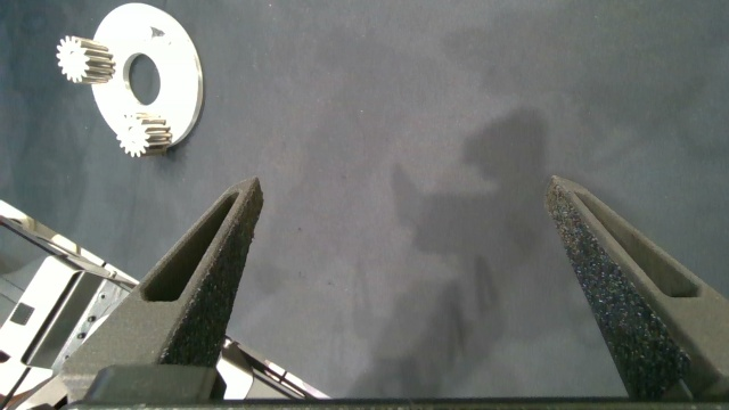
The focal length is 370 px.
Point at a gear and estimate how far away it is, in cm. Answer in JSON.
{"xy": [84, 56], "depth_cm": 35.0}
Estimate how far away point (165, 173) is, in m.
0.391
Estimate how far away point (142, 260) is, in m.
0.428
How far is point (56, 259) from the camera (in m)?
0.538
